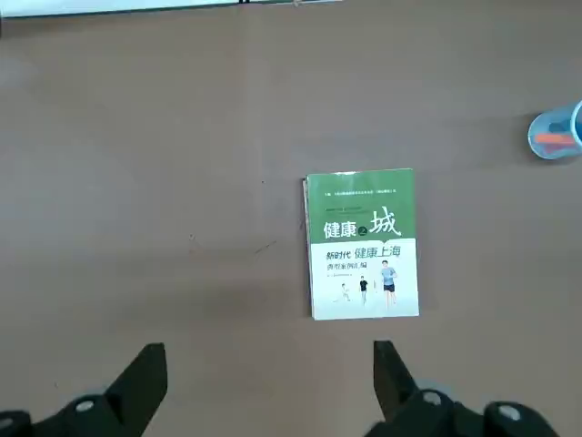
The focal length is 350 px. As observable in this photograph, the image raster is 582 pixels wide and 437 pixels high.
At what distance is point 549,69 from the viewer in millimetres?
605

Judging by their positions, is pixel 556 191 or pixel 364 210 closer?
pixel 364 210

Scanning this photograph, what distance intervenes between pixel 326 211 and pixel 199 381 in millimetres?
378

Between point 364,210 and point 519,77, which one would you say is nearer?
point 364,210

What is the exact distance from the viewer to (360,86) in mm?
606

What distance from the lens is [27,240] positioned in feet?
2.017

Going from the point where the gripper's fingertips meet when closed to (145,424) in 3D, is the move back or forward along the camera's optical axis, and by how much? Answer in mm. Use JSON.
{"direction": "back", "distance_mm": 40}

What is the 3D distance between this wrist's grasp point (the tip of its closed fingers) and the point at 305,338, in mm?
492

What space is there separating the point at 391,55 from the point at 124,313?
650mm

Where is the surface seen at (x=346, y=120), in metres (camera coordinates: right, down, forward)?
(0.093, -0.172, 0.607)

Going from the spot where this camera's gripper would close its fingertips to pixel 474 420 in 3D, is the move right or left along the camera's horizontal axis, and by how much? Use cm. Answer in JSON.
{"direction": "right", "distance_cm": 5.8}

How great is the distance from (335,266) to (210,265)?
0.218m

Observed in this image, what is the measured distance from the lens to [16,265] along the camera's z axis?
617mm

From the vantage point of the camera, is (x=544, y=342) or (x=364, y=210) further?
(x=544, y=342)

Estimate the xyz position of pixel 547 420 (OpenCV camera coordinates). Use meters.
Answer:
(0.458, 0.358, 0.628)

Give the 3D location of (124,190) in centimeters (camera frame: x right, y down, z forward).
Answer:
(-29.3, -5.1, 61.2)

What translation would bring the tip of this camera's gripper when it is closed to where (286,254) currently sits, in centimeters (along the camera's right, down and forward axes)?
(-0.1, 0.5, 46.0)

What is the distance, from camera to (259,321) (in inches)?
24.45

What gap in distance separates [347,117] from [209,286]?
379mm

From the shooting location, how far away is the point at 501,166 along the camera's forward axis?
0.612 meters

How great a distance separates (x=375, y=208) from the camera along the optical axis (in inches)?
22.34

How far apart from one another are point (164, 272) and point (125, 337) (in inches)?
5.38

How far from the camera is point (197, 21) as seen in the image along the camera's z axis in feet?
1.970

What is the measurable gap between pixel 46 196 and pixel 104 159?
0.120 metres

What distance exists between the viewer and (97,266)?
617 millimetres
